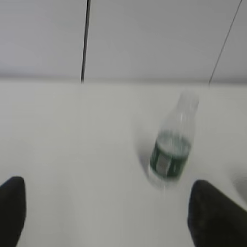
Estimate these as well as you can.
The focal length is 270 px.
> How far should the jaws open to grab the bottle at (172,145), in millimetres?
56 millimetres
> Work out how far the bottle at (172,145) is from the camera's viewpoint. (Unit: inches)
16.7 inches
